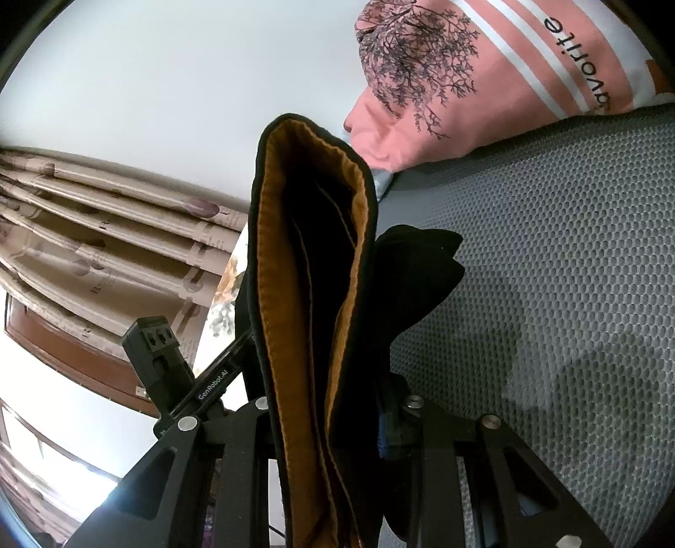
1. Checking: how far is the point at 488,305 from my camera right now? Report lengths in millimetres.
I'd say 162 mm.
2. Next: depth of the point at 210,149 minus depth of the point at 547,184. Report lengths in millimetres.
Approximately 462 mm.
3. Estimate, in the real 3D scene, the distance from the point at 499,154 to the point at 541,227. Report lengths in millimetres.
Somewhere around 90 mm.
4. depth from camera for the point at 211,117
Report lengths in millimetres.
Its depth is about 461 mm.
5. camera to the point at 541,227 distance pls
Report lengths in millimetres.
About 133 mm.
